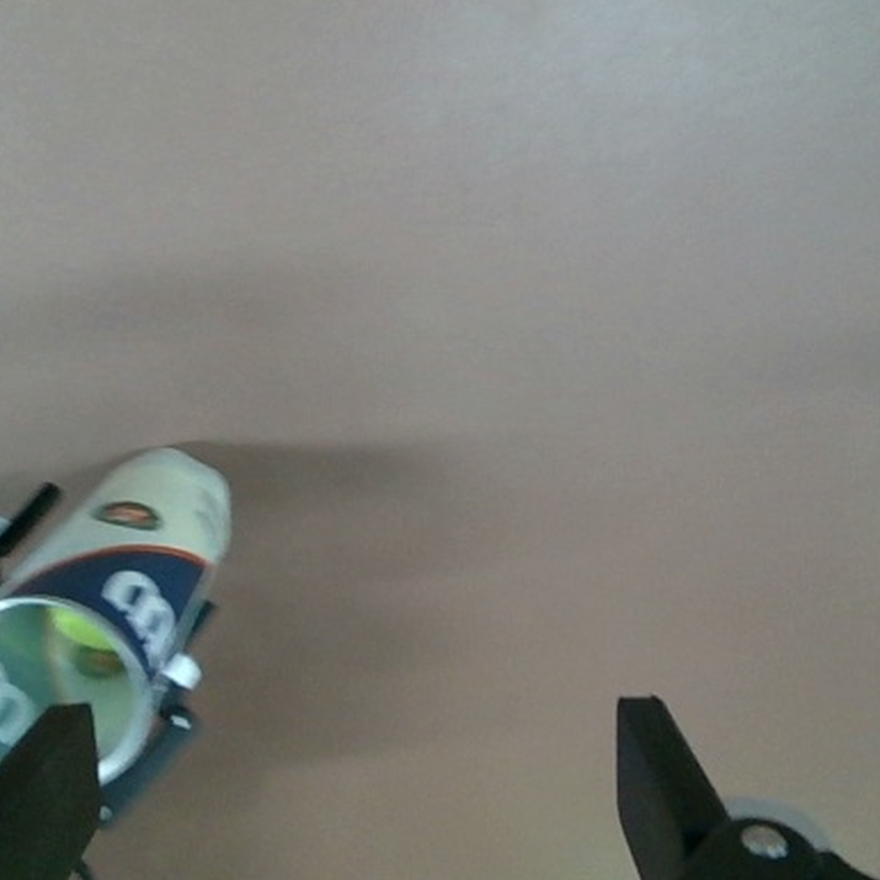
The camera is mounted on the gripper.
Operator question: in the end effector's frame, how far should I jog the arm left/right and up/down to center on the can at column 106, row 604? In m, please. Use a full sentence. The gripper should go 0.102 meters to the left and 0.037 meters down.
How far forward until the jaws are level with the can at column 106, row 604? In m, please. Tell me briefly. That'd be 0.158 meters.
